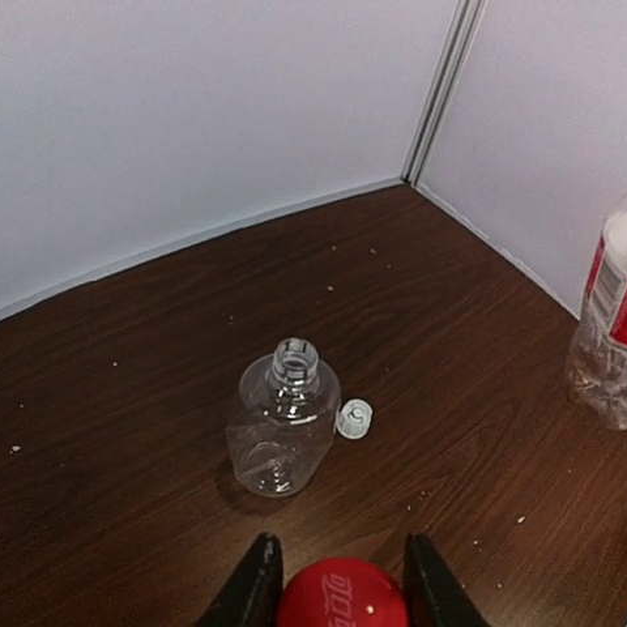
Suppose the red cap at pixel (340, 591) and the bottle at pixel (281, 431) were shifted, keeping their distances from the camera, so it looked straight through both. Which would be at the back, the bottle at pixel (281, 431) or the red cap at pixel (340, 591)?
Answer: The bottle.
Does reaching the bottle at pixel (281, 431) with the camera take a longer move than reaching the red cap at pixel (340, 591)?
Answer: Yes.
